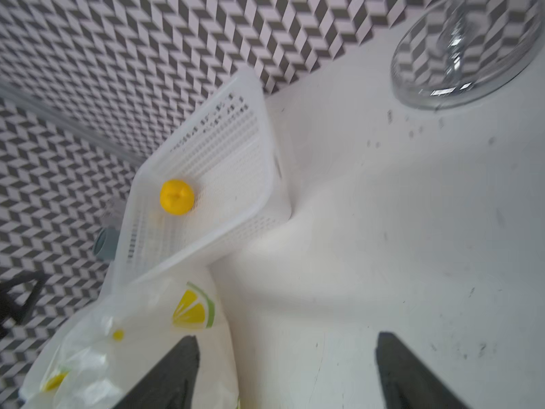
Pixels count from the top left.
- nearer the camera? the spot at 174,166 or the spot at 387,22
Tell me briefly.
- The spot at 387,22, it seems.
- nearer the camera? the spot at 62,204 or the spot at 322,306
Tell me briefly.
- The spot at 322,306, it seems.
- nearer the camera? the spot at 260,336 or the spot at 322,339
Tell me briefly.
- The spot at 322,339, it seems.
